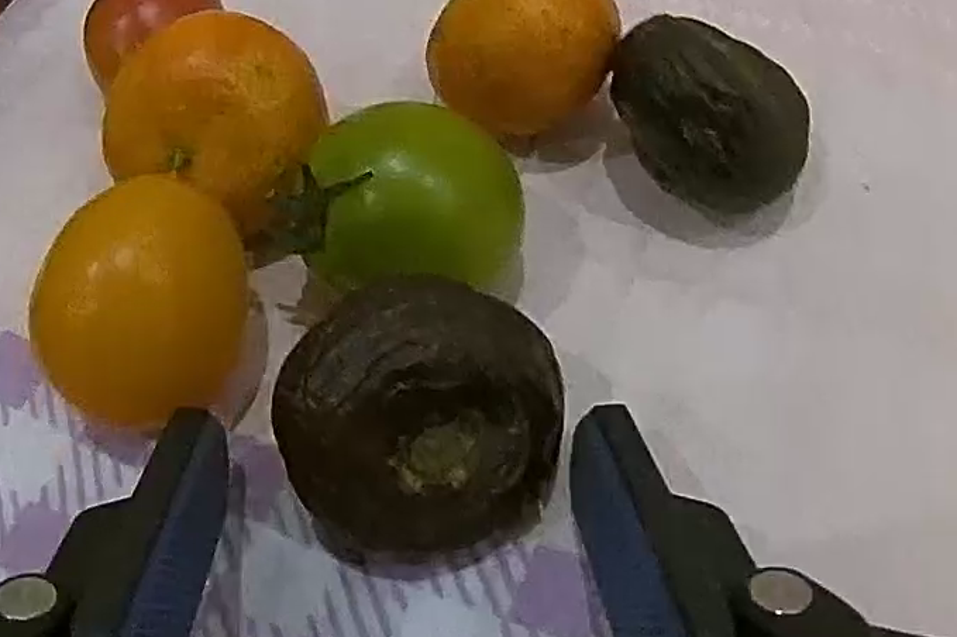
grip width for the dark wrinkled fruit at pixel <420, 407> = 3.7 centimetres
the dark wrinkled fruit at pixel <420, 407> depth value = 10.4 centimetres
